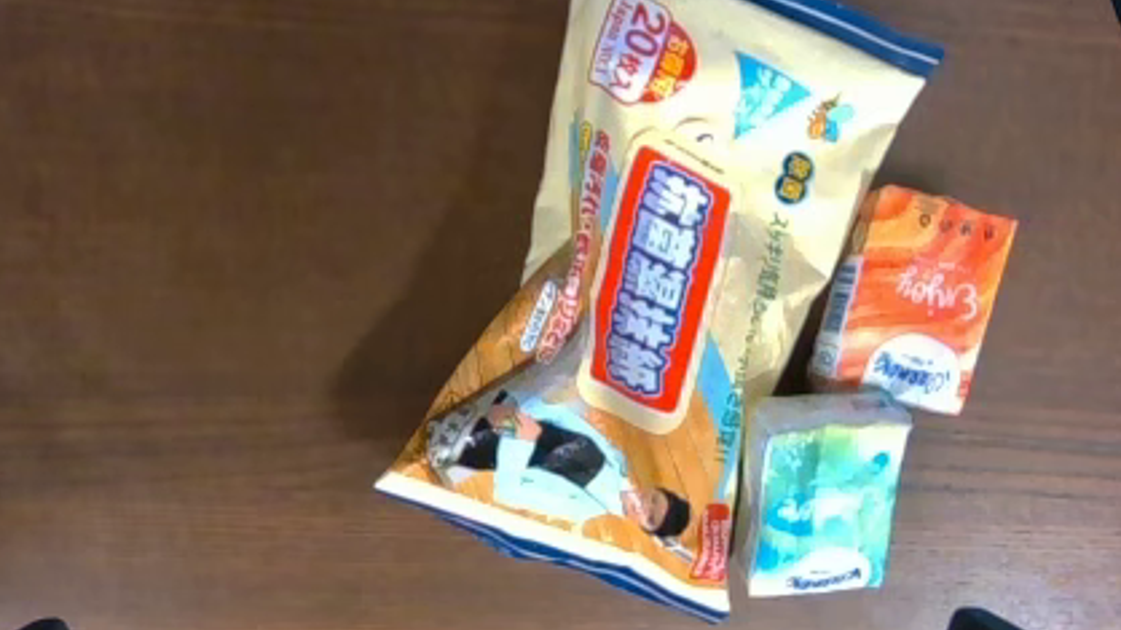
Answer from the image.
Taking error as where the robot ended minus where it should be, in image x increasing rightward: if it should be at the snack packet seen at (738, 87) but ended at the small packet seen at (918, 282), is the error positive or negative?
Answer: positive
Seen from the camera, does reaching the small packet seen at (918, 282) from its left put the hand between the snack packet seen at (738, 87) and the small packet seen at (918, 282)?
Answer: yes
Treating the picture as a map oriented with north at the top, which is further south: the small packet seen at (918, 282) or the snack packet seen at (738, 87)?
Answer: the small packet
